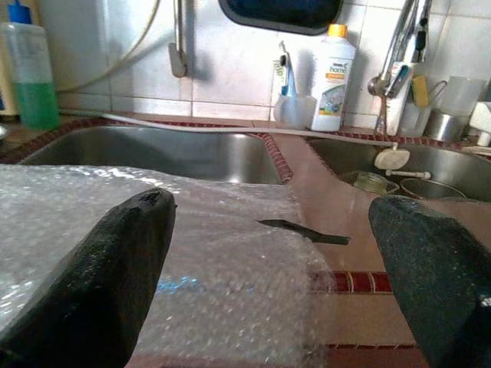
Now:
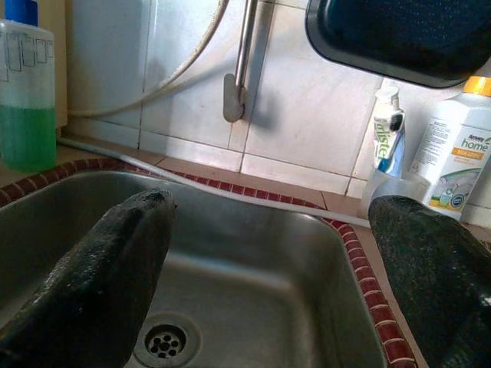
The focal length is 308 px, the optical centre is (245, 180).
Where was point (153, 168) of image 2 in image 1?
[129, 119]
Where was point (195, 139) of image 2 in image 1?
[154, 96]
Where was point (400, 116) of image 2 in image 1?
[284, 56]
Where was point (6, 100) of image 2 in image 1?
[22, 79]
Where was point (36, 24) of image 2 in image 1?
[31, 22]
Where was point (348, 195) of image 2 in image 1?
[271, 120]
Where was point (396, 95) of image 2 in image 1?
[281, 43]
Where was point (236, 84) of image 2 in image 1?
[177, 50]
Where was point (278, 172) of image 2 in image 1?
[219, 112]
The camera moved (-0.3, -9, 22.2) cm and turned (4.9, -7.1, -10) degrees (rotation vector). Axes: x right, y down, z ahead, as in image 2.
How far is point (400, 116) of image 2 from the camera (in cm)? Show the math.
Match in image 1: (284, 56)
Lens distortion: small
Corrected for the turn = (284, 56) rotated by (-4.9, 7.1, 10) degrees = (341, 94)
Shift in x = 341 − 400 = -59 px
Pixels from centre = 341 − 245 = 96 px
Depth = (focal length × move right − pixels from centre × move ahead) ÷ shift = (308 × (-0.3) − 96 × 22.2) ÷ (-59) = (-92.4 − 2131.2) ÷ (-59) = -2223.6 ÷ (-59) = 37.7 cm
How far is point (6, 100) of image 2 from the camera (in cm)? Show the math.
Match in image 1: (22, 79)
Lens distortion: small
Corrected for the turn = (22, 79) rotated by (-4.9, 7.1, 10) degrees = (97, 83)
Shift in x = 97 − 6 = 91 px
Pixels from centre = 97 − 245 = -148 px
Depth = (focal length × move right − pixels from centre × move ahead) ÷ shift = (308 × (-0.3) − (-148) × 22.2) ÷ 91 = (-92.4 − (-3285.6)) ÷ 91 = 3193.2 ÷ 91 = 35.1 cm
